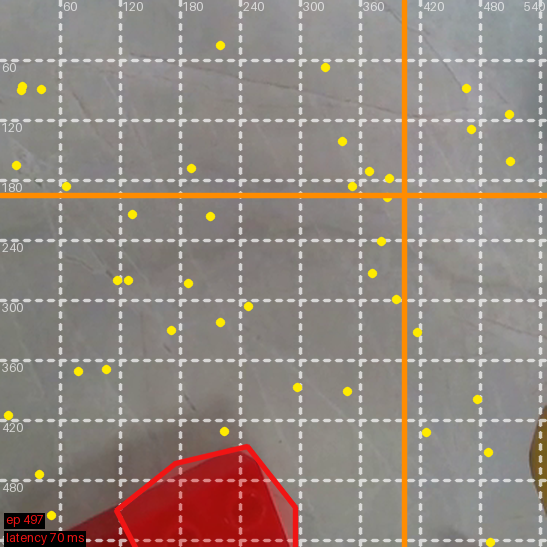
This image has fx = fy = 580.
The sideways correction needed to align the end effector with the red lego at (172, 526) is 0.6 inches left.
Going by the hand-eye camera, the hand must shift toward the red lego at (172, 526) down.
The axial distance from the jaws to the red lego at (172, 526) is 0.6 inches.
